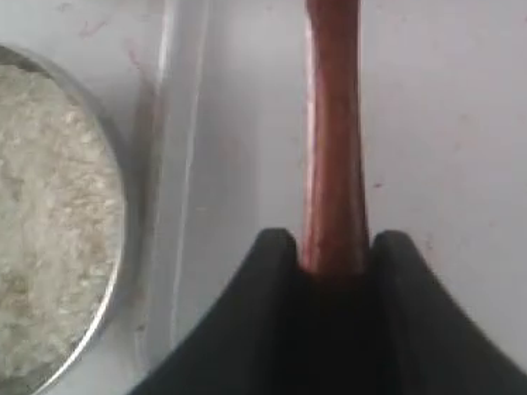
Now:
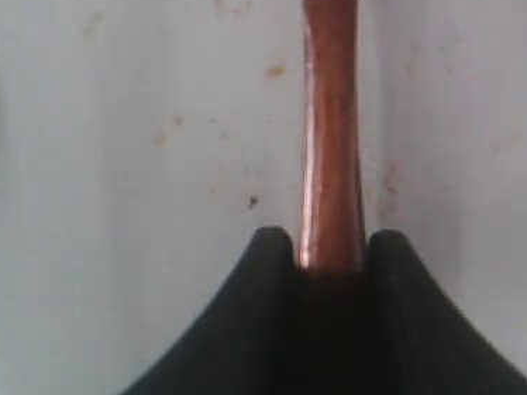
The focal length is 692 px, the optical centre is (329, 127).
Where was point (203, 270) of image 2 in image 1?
hidden
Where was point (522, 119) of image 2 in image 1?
[499, 240]
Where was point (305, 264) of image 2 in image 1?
moved
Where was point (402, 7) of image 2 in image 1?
[438, 182]
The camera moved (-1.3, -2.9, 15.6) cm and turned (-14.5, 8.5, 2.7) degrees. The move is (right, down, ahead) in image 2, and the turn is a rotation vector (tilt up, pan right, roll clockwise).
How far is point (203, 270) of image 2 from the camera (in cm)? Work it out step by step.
Same point in image 1: hidden, so can't triangulate
Depth by eye ≈ 14.8 cm
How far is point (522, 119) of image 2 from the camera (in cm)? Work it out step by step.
Same point in image 1: (499, 240)
Lens distortion: small
Without the rotation = (499, 240) rotated by (14.5, -8.5, -2.7) degrees = (393, 57)
Shift in x = 393 - 522 = -129 px
Pixels from centre = 393 - 329 = 64 px
Depth = (focal length * move right - pixels from centre * move ahead) / shift = (692 * (-1.3) - 64 * 15.6) / (-129) = (-899.6 - 998.4) / (-129) = -1898 / (-129) = 14.7 cm
